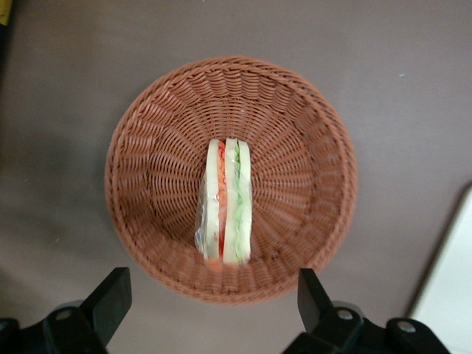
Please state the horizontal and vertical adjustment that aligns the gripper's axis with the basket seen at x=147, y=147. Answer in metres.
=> Move the gripper 0.102 m left and 0.060 m up.
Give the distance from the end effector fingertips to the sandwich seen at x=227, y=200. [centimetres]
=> About 14.2 cm.
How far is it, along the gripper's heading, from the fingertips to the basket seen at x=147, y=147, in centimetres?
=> Something like 21.7 cm.
